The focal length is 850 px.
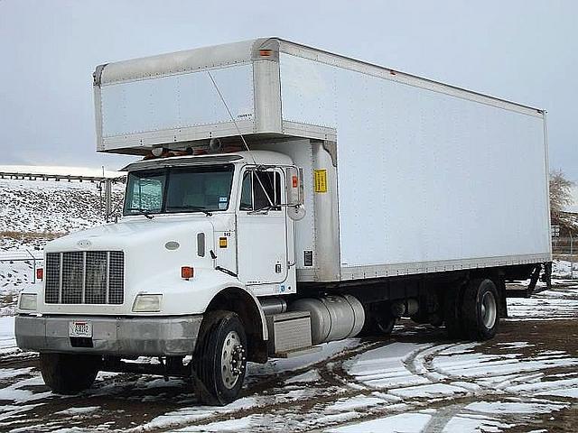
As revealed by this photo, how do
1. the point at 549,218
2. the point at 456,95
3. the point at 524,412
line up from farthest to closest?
the point at 549,218 → the point at 456,95 → the point at 524,412

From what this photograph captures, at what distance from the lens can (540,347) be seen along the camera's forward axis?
1413 cm

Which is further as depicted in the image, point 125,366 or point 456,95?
point 456,95

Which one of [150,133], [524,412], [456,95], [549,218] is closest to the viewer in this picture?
[524,412]

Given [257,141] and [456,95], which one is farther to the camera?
[456,95]

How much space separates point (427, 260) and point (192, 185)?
15.6 ft

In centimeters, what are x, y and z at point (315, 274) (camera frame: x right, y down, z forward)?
(36, 79, 1159)

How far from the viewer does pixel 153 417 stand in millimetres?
9031

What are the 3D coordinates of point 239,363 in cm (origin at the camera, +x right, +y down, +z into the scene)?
(-57, 170, 987)

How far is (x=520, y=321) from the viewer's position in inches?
736

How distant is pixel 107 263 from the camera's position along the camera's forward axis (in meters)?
9.40

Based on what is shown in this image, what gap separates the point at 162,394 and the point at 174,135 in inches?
131

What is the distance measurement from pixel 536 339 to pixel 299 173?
648cm

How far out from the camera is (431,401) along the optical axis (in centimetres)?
961

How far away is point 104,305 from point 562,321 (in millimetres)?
11906

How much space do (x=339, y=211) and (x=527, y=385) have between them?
132 inches

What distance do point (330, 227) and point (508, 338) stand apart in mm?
5777

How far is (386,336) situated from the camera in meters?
16.5

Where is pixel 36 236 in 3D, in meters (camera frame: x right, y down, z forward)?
(-12.29, 0.99, 41.50)

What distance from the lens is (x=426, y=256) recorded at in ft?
45.2

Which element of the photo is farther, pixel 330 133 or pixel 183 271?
pixel 330 133

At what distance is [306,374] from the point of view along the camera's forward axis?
470 inches

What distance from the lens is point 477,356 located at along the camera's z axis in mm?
13430
